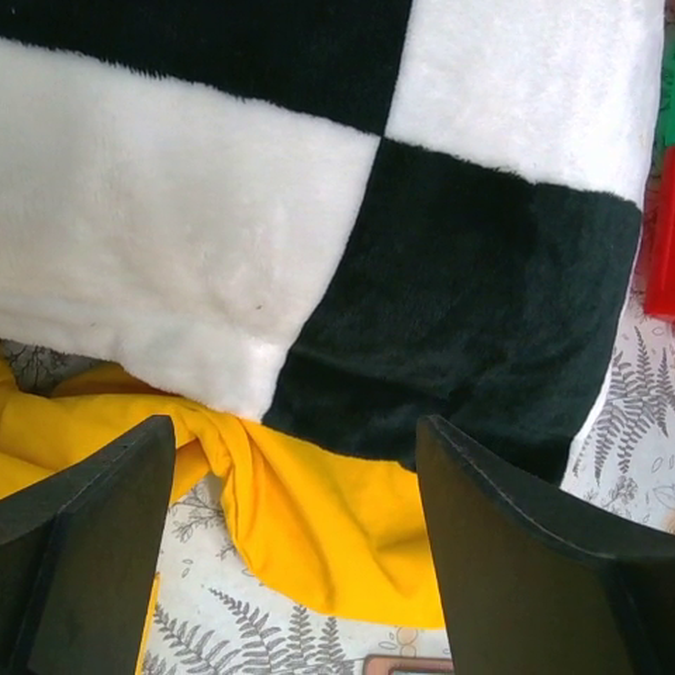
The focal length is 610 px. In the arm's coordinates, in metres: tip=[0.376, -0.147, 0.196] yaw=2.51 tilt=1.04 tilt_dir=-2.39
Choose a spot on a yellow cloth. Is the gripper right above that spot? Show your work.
Yellow cloth: pixel (326, 513)
Going straight down, the gripper lands at: (212, 424)
Error right in the image ≈ 0.059 m
Error up in the image ≈ -0.044 m
Image right, in the arm's axes = (cos(yaw), sin(yaw)) = (cos(2.51), sin(2.51)) = (-0.807, 0.590)
Image up, in the arm's axes = (-sin(yaw), cos(yaw)) = (-0.590, -0.807)
Move = error right * image right + error up * image up = 0.059 * (-0.807, 0.590) + (-0.044) * (-0.590, -0.807) = (-0.022, 0.070) m
Goal = tip + move = (0.376, -0.147) + (-0.022, 0.070) = (0.354, -0.077) m
Distance to move = sqrt((-0.022)^2 + 0.070^2) = 0.073 m
Lined up (within 0.02 m)? 0.073 >= 0.02, so no
